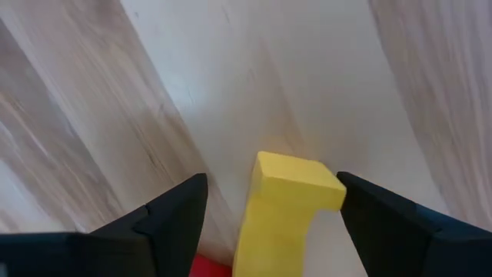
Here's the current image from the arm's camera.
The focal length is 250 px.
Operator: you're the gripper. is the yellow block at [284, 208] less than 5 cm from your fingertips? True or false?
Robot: True
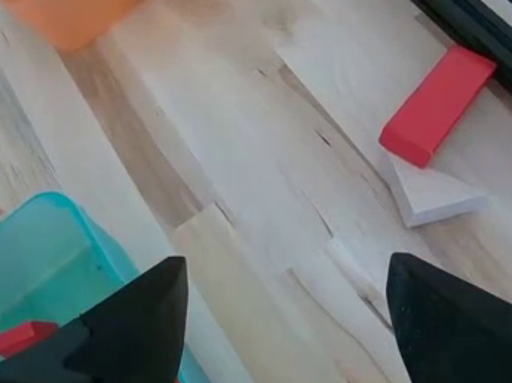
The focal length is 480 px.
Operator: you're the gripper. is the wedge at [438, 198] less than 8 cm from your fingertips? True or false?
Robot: False
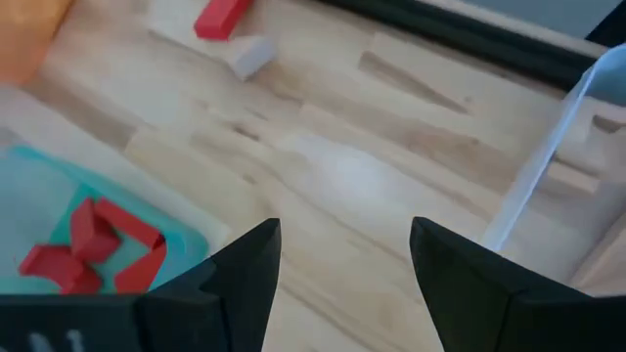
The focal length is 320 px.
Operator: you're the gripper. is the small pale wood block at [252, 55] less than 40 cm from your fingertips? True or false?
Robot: True
